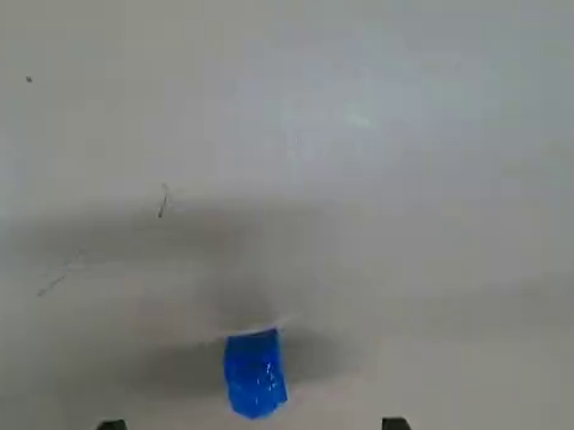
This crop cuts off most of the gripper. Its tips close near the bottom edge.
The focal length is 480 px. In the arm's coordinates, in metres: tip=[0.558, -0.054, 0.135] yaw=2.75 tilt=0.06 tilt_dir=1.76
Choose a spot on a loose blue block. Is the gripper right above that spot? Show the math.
Loose blue block: at (254, 373)
Spot straight below the gripper: (263, 312)
Error right in the picture: about -0.005 m
Error up in the picture: about -0.019 m
Picture right, in the arm's axes = (cos(yaw), sin(yaw)) = (cos(2.75), sin(2.75)) = (-0.924, 0.382)
Picture up, in the arm's axes = (-sin(yaw), cos(yaw)) = (-0.382, -0.924)
Move = error right * picture right + error up * picture up = -0.005 * (-0.924, 0.382) + (-0.019) * (-0.382, -0.924) = (0.012, 0.016) m
Target = tip + move = (0.558, -0.054) + (0.012, 0.016) = (0.570, -0.038) m
Length of the move = sqrt(0.012^2 + 0.016^2) = 0.02000 m
Lined up (within 0.02 m)? 0.02000 >= 0.02, so no
